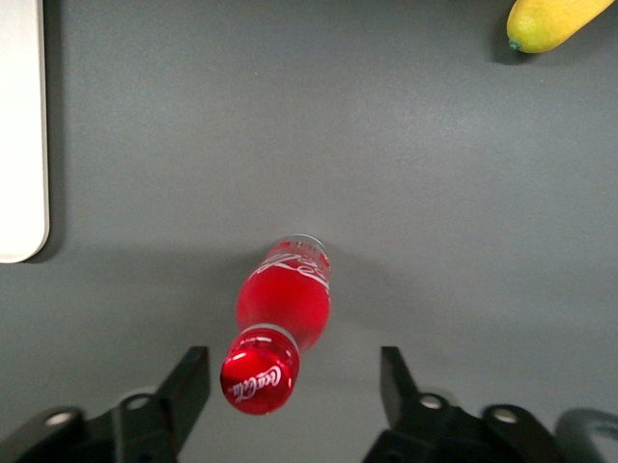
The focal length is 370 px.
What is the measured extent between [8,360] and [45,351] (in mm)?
36

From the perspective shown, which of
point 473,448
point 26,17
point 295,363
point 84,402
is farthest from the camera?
point 84,402

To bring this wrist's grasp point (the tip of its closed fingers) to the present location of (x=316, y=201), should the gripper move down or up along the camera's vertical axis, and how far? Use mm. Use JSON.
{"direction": "up", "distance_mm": 79}

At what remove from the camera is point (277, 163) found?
30.3 centimetres

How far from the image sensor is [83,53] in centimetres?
29.4

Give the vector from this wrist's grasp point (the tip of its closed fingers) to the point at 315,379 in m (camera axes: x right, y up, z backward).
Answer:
(0.011, -0.078, -0.174)

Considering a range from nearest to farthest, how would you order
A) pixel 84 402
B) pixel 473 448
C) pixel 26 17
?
pixel 473 448, pixel 26 17, pixel 84 402

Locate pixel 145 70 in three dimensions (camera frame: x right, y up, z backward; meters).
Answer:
(-0.134, 0.129, -0.295)

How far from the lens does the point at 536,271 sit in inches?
12.32

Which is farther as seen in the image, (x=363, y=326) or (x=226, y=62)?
(x=363, y=326)

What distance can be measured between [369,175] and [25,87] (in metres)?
0.286

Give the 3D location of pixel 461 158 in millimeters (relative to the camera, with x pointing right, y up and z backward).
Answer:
(120, 59, -301)

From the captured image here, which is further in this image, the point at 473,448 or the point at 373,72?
the point at 373,72

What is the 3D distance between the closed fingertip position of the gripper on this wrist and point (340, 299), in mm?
167

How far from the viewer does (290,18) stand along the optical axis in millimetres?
288

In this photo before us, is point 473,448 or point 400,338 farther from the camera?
point 400,338

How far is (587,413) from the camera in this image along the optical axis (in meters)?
0.330

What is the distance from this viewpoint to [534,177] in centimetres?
30.2

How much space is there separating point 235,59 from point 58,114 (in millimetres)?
152

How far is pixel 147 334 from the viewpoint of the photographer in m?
0.326

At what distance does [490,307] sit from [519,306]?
1.02 inches

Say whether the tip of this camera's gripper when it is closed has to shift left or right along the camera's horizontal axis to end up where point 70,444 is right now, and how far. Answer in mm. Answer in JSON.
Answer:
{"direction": "left", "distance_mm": 53}

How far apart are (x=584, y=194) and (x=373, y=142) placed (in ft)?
0.591

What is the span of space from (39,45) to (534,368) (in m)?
0.489

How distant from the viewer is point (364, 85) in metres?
0.294

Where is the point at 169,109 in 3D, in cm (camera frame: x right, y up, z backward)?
(-11.6, 9.9, -29.9)

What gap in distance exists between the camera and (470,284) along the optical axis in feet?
1.034
